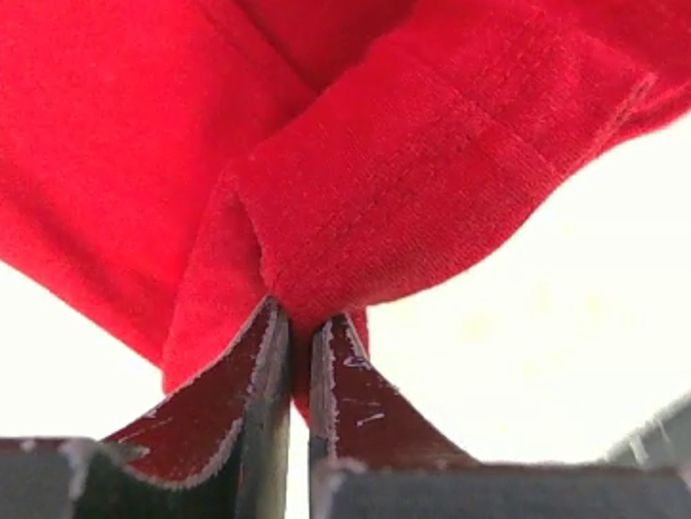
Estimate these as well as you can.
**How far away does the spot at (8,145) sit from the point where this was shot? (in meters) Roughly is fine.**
0.20 m

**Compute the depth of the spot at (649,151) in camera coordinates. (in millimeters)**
265 mm

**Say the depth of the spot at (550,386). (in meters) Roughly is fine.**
0.30 m

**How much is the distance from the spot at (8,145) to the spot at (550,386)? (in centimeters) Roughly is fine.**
21 cm

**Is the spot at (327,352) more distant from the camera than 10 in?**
No

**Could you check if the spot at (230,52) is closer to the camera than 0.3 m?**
Yes

